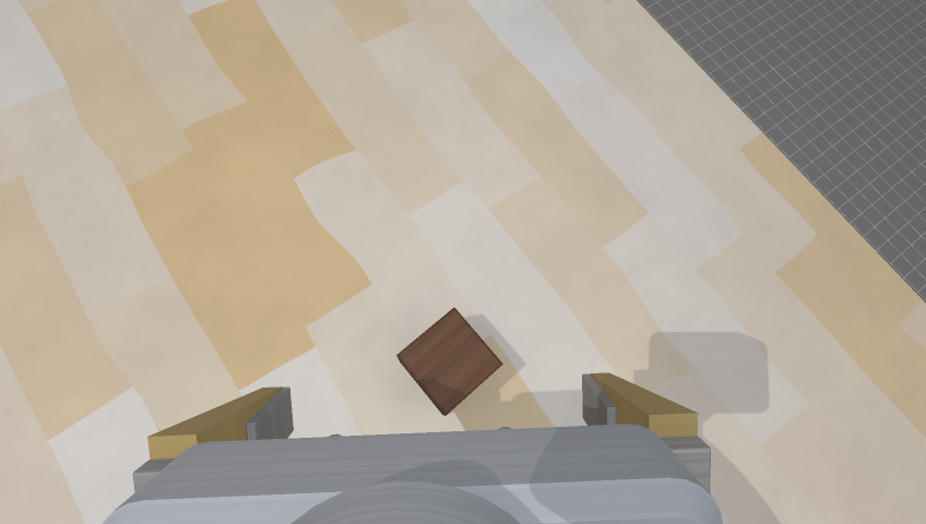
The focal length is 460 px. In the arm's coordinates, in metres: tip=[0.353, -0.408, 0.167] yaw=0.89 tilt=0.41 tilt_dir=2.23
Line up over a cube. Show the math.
Cube: at (449, 361)
Where the gripper would land: (430, 404)
Error right in the image ≈ 0.010 m
Error up in the image ≈ 0.021 m
Image right, in the arm's axes = (cos(yaw), sin(yaw)) = (cos(0.89), sin(0.89)) = (0.629, 0.777)
Image up, in the arm's axes = (-sin(yaw), cos(yaw)) = (-0.777, 0.629)
Move = error right * image right + error up * image up = 0.010 * (0.629, 0.777) + 0.021 * (-0.777, 0.629) = (-0.010, 0.021) m
Goal = tip + move = (0.353, -0.408) + (-0.010, 0.021) = (0.343, -0.387) m
Length of the move = sqrt((-0.010)^2 + 0.021^2) = 0.023 m
Lined up before the move (within 0.02 m)? 0.023 >= 0.02, so no
